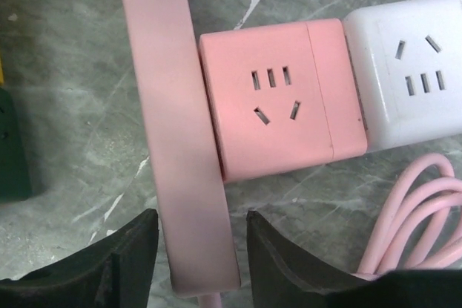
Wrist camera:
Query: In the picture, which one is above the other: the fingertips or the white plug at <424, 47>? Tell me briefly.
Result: In the picture, the white plug at <424, 47> is above the fingertips.
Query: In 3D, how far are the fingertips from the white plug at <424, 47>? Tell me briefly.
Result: The Euclidean distance from the gripper fingertips to the white plug at <424, 47> is 4.5 in.
